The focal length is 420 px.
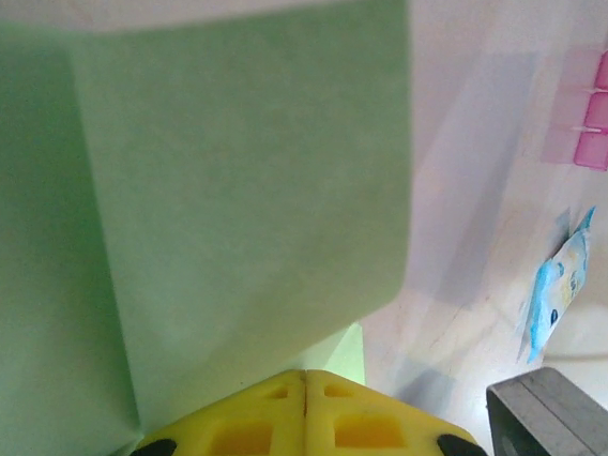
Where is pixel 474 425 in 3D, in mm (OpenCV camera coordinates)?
(120, 138, 291)

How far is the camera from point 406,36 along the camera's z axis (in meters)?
0.09

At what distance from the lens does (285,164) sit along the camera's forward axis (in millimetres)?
73

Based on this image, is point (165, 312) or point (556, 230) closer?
point (165, 312)

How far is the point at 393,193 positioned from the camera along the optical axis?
0.348 ft

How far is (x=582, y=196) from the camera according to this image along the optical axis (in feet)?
1.39

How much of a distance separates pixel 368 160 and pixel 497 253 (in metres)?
0.15

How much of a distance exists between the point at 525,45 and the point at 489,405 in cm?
13.2

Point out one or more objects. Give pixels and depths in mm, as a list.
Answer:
- green paper (245,194): 67 mm
- teal-and-white packet (556,295): 374 mm

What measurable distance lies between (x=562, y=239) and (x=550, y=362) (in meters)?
0.33

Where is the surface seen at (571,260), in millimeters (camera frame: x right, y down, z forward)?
(246, 30, 387)

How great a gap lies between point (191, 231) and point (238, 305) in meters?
0.02

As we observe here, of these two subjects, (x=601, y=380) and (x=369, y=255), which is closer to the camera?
(x=369, y=255)

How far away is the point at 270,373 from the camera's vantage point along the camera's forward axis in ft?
0.28

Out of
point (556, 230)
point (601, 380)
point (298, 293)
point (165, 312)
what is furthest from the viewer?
point (601, 380)

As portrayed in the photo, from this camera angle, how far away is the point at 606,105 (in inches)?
12.26

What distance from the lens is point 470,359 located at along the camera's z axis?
8.97 inches

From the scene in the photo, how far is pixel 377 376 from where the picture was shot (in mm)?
131
